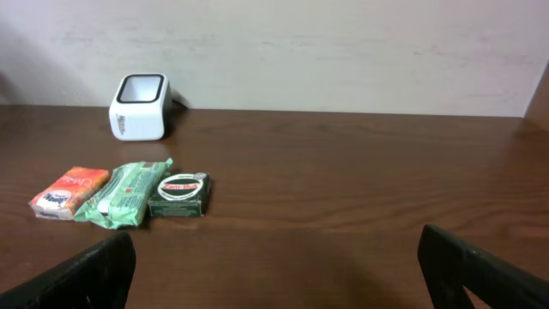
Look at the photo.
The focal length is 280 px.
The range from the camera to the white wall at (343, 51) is 54.8 centimeters.
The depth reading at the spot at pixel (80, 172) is 35.4 centimeters.
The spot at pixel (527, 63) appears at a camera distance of 55.3 centimeters.
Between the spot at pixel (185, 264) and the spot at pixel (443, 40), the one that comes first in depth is the spot at pixel (185, 264).
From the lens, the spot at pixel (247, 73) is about 57.4 centimeters away.
